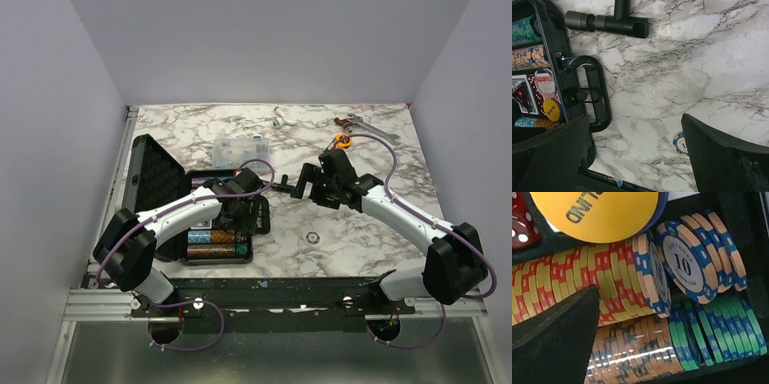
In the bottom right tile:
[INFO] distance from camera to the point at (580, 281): 16cm.
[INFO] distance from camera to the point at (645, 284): 15cm.
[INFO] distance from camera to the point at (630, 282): 16cm.
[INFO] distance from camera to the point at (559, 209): 15cm.
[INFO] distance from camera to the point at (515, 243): 17cm.
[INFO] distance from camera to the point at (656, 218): 15cm.
